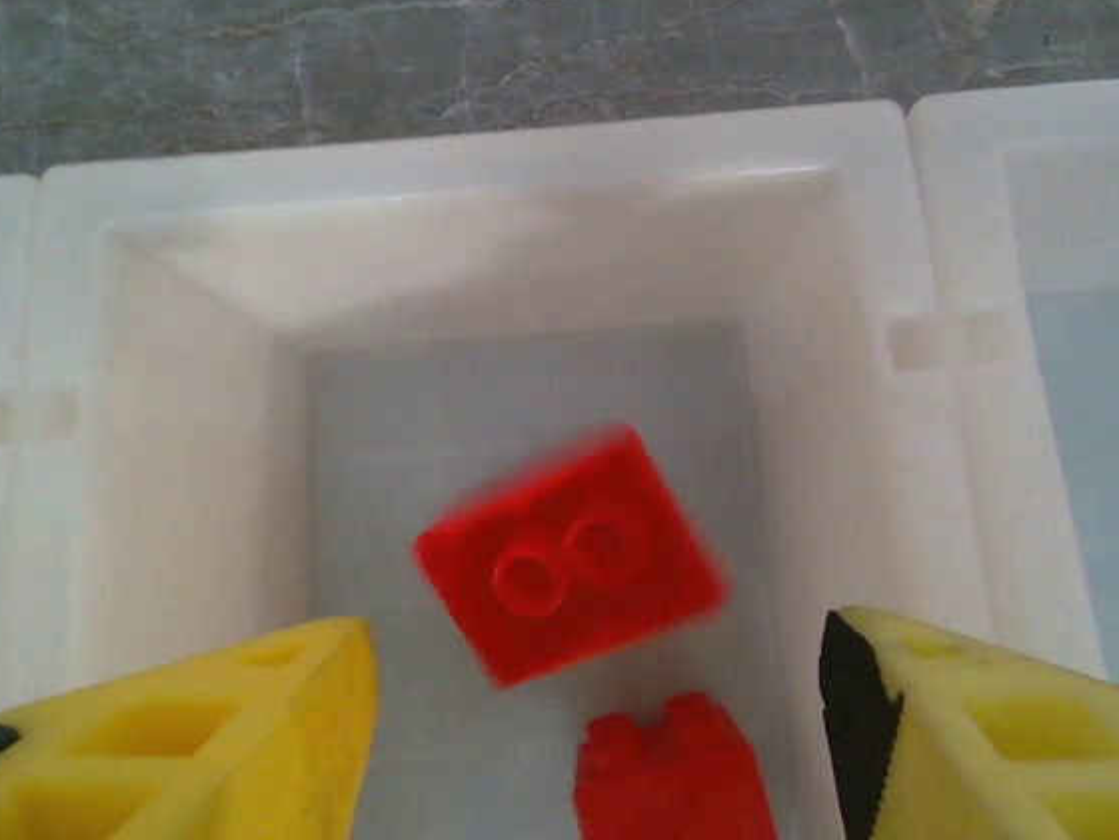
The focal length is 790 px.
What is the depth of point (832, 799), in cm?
14.4
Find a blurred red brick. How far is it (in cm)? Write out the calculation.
Position in the image: (572, 557)
Endpoints: (458, 626), (680, 508)
Size in the image = √((680 − 458)² + (626 − 508)²) = 251 px
Actual size ≈ 4.2 cm
Distance from the camera = focal length × actual size ÷ size in the image = 790 × 4.2 ÷ 251 = 13.2 cm
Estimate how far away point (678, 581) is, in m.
0.12
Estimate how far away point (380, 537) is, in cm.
17.1
